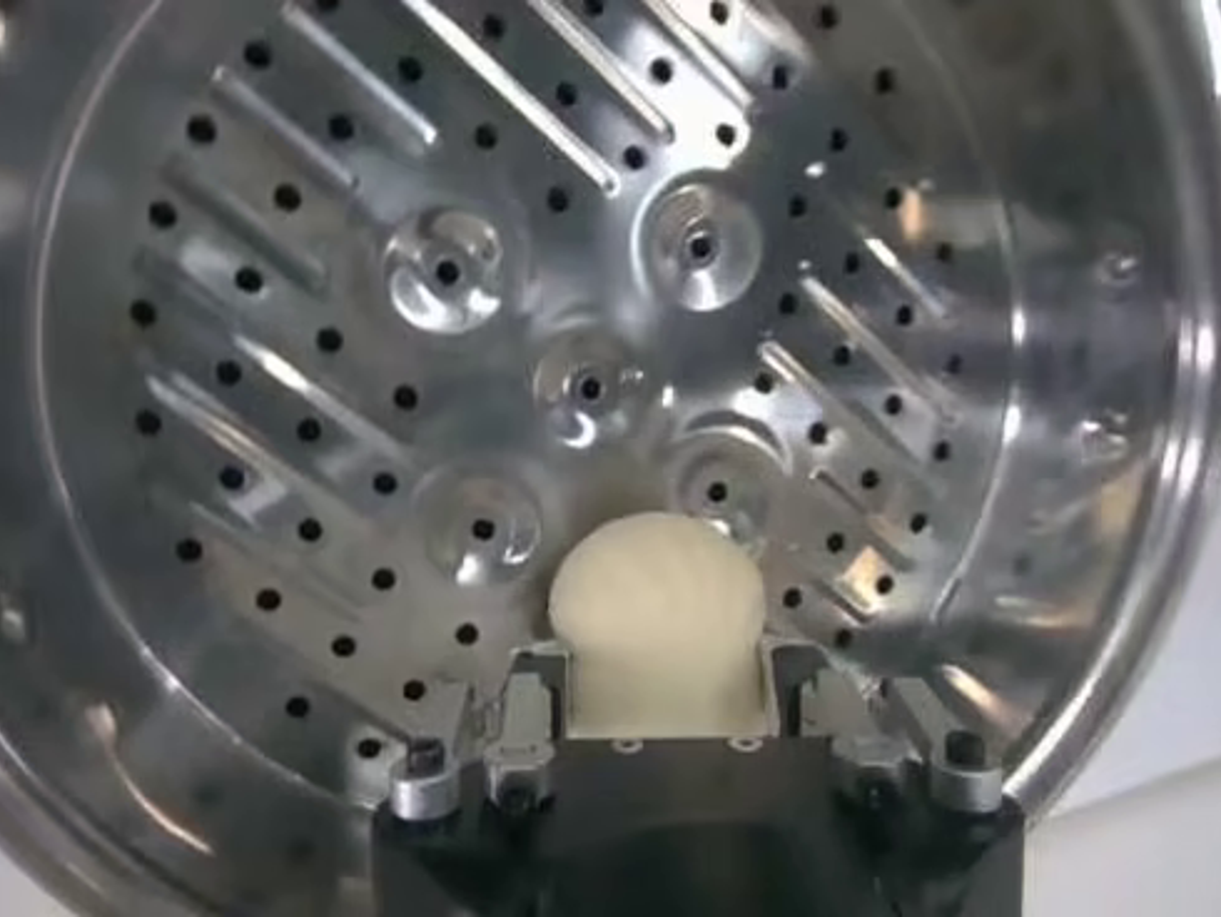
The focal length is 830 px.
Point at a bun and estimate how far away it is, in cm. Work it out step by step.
Pixel: (651, 611)
Endpoints: (555, 637), (766, 618)
Size in pixels = sqrt((766 - 555)^2 + (637 - 618)^2) = 212 px
Actual size: about 6.0 cm
Depth = focal length * actual size / size in pixels = 830 * 6.0 / 212 = 23.5 cm
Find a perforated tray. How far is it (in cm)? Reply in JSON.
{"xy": [574, 300], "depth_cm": 22.9}
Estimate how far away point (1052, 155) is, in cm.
22.8
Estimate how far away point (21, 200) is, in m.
0.18
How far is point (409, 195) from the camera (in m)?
0.21
